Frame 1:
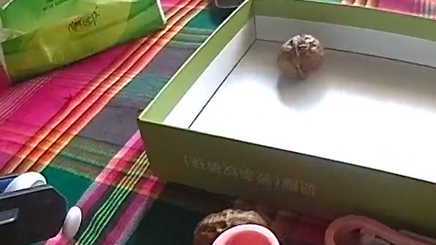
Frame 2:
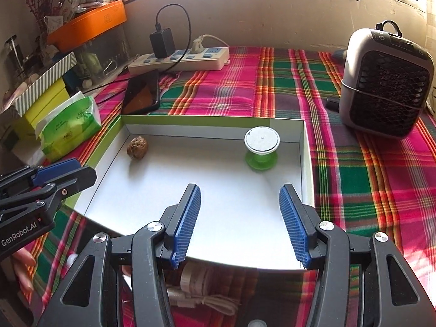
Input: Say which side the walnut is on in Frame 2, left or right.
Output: left
